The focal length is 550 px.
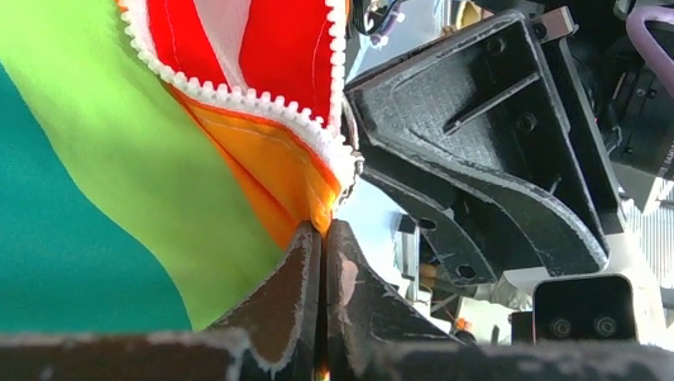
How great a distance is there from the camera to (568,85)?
0.660 feet

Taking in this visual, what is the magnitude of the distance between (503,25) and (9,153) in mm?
150

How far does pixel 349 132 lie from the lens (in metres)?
0.151

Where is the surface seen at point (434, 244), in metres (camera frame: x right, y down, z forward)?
(0.040, 0.022, 0.225)

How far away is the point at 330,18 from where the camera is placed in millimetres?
132

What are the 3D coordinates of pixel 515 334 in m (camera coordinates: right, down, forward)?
(0.080, 0.064, 0.249)

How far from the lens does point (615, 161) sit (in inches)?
10.41

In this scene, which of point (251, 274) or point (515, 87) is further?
point (515, 87)

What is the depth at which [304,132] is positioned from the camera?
13.5 centimetres

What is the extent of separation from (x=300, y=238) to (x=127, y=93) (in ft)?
0.178

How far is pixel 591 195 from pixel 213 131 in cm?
15.0

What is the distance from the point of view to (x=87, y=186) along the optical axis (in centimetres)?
12.8

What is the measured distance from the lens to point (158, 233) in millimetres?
139

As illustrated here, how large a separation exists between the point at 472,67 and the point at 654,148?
125 millimetres

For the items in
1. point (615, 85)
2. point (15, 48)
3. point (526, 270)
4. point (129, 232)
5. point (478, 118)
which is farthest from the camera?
point (615, 85)

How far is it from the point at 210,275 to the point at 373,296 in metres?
0.067

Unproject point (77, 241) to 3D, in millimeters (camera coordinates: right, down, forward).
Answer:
(-61, 12, 129)

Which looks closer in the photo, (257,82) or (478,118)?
(257,82)

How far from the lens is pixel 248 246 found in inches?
5.77

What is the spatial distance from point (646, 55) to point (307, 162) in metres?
0.193

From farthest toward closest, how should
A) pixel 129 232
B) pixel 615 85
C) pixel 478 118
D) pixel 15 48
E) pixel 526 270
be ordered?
1. pixel 615 85
2. pixel 526 270
3. pixel 478 118
4. pixel 129 232
5. pixel 15 48

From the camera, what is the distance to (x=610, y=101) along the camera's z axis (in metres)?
0.262
